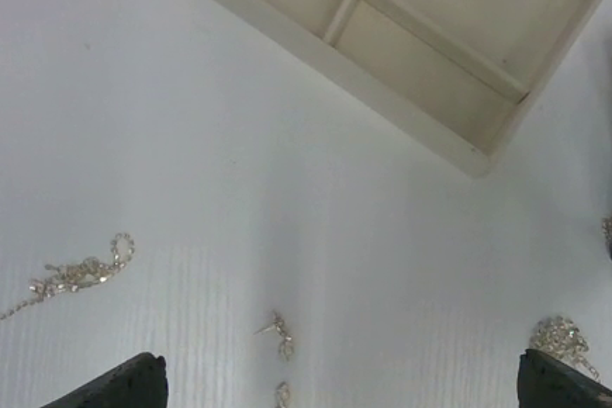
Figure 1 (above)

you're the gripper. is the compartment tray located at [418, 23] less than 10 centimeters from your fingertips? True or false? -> false
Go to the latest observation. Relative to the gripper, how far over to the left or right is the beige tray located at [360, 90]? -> right: 1.0 centimeters
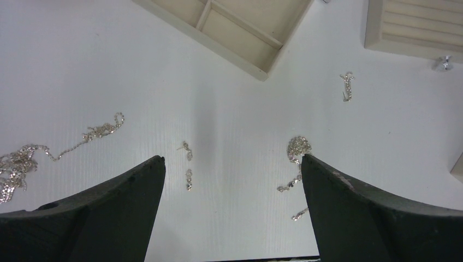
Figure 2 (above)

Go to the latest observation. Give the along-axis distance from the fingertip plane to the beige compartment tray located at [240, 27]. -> 21.7 centimeters
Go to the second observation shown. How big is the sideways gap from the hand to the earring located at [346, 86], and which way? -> right: 15.7 centimeters
